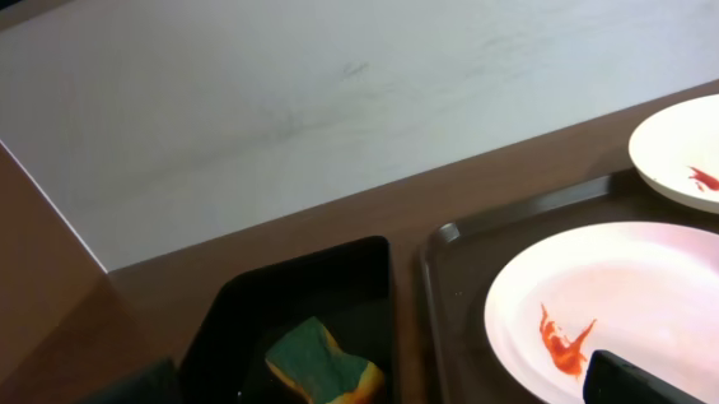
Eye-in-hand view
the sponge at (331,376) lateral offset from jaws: 4 centimeters to the left
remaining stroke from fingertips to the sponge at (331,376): 16 centimeters
